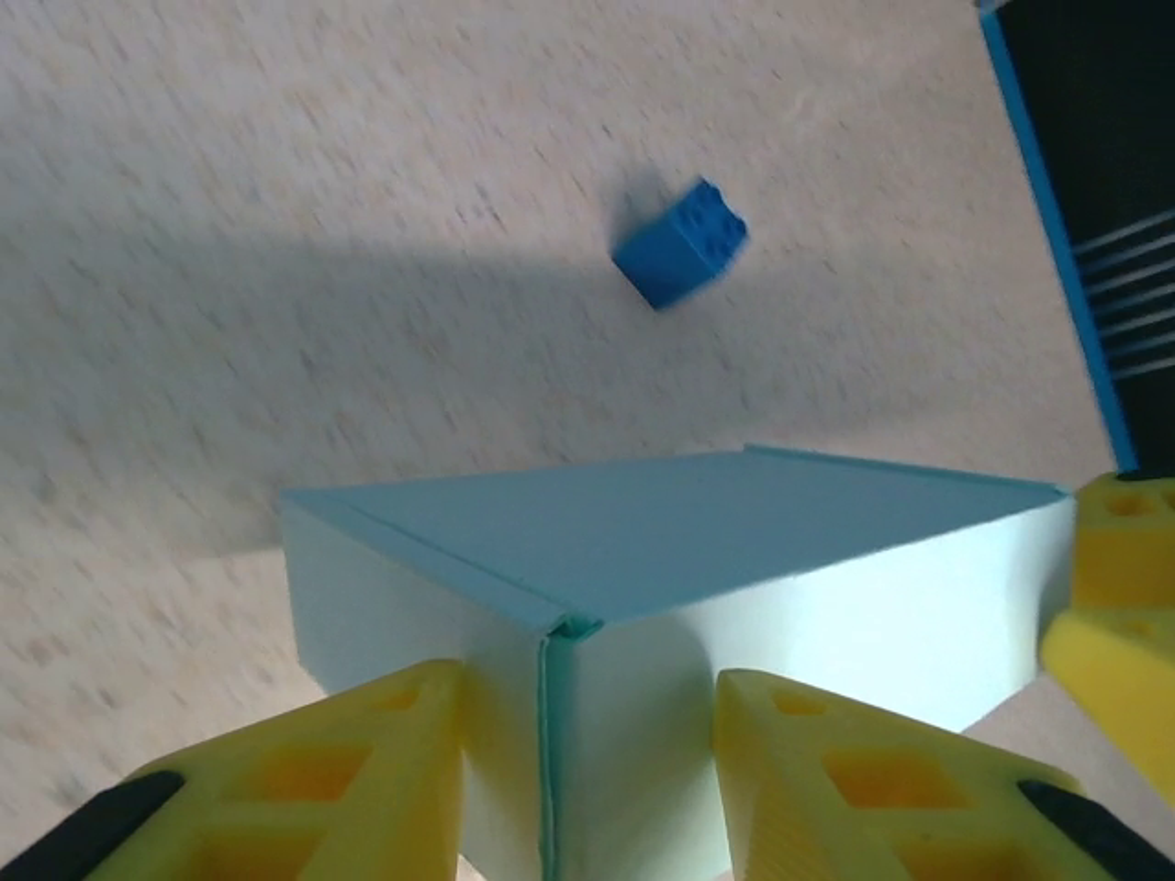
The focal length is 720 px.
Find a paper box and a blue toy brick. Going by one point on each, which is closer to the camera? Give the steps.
Paper box: at (597, 591), depth ≈ 9.2 cm
Blue toy brick: at (694, 239), depth ≈ 27.3 cm
Compare the depths: 9.2 < 27.3
Answer: paper box
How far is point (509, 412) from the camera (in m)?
0.256
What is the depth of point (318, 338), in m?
0.224
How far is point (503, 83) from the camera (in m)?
0.288
